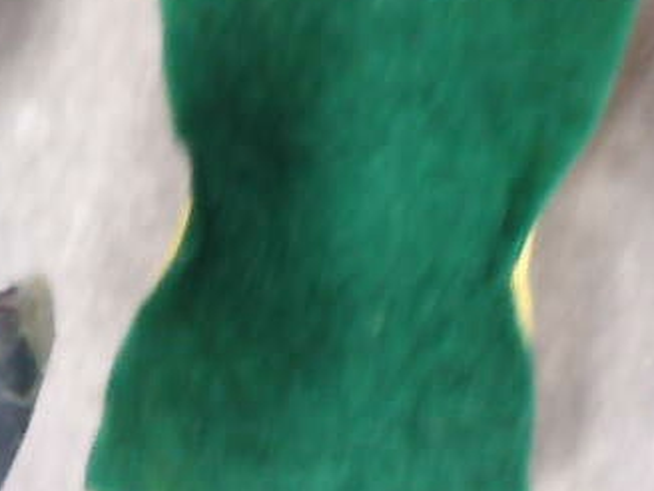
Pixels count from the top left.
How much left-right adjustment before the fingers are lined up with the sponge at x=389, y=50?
right by 0.1in
